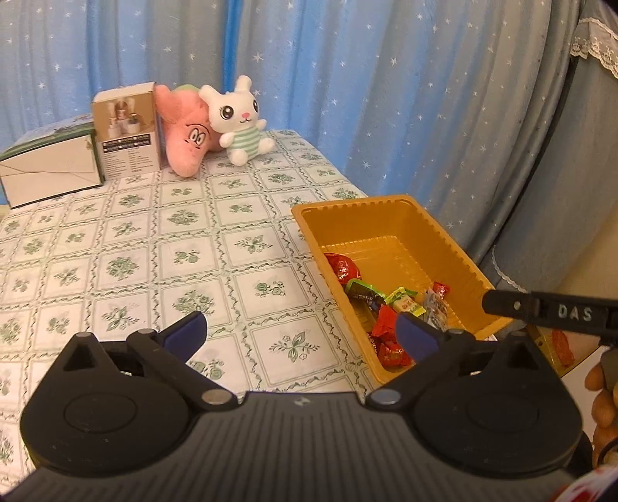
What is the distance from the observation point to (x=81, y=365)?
68mm

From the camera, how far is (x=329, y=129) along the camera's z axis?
0.882 meters

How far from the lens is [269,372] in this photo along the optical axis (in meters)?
0.284

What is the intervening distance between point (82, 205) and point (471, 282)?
0.686 m

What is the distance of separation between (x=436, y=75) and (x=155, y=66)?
2.863ft

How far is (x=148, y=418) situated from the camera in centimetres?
4.8

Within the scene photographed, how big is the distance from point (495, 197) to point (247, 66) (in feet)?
3.589

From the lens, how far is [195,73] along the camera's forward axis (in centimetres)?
62.0

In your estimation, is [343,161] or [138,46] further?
[343,161]

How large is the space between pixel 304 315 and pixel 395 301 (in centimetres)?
11.0

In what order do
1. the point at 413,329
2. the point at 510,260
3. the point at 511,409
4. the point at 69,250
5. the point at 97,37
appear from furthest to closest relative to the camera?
1. the point at 510,260
2. the point at 97,37
3. the point at 69,250
4. the point at 413,329
5. the point at 511,409

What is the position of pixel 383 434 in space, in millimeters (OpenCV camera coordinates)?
(17, 38, 47)

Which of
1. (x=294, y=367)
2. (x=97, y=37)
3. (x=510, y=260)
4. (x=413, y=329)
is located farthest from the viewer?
(x=510, y=260)

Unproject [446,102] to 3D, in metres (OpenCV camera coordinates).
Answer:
(0.510, -0.500, 0.836)

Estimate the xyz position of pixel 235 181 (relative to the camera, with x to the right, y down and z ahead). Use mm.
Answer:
(-130, -124, 549)

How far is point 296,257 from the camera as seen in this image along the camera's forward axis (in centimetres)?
42.0

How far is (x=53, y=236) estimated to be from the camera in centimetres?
37.4

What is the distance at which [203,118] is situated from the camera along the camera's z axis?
0.547 m

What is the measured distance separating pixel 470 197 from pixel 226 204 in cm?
99.7

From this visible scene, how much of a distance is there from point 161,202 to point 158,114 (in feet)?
0.677

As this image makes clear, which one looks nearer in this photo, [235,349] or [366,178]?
[235,349]

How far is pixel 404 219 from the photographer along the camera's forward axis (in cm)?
46.2
